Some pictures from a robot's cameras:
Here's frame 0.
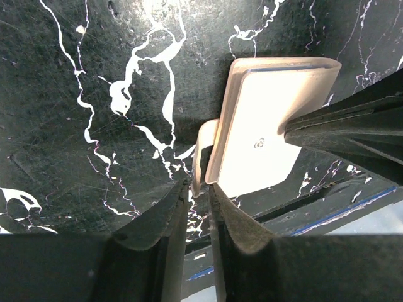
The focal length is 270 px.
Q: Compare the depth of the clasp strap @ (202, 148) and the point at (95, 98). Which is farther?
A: The clasp strap @ (202, 148) is farther.
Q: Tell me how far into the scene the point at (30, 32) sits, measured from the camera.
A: It's about 10.9 cm away.
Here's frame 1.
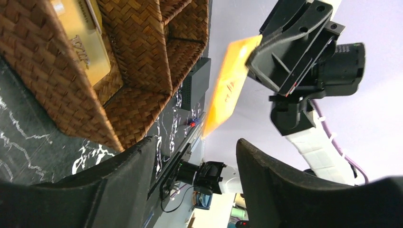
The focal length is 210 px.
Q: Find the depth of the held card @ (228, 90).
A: It's about 17.7 cm away.
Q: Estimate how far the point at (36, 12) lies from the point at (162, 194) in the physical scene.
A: Close to 51.9 cm.
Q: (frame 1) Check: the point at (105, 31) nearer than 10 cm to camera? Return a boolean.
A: False
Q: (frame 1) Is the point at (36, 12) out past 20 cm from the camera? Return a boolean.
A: False
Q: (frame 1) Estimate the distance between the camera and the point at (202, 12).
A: Estimated at 33.2 cm.
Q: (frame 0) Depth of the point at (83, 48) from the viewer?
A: Maybe 12.1 cm.
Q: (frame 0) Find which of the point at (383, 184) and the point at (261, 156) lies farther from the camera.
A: The point at (383, 184) is more distant.
